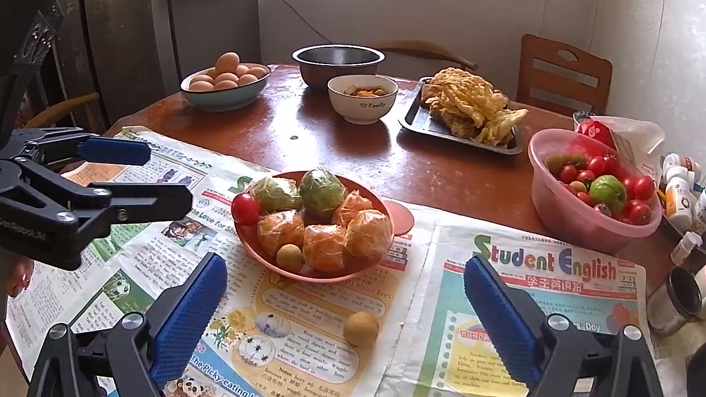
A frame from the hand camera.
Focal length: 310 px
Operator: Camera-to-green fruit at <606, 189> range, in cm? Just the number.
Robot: 23.5
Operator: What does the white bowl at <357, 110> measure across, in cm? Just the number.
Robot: 10.2
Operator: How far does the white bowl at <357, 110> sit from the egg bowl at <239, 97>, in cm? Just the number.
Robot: 22.2
